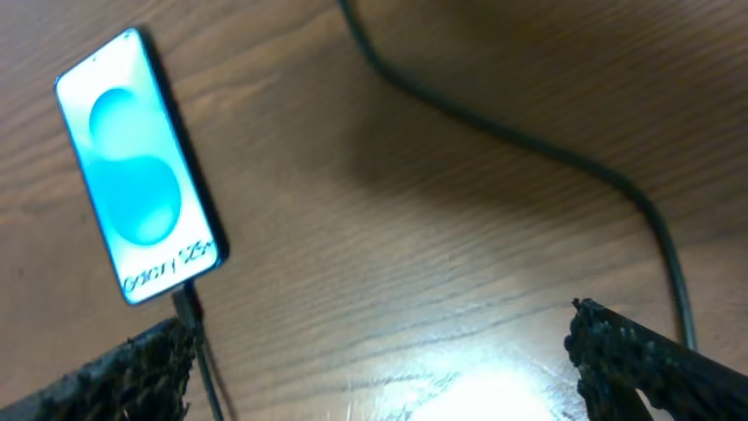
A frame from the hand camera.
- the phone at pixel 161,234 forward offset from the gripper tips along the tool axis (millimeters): 120
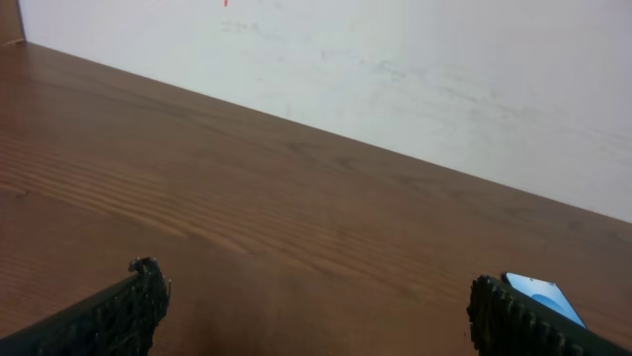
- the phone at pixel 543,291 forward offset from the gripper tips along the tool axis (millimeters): 213
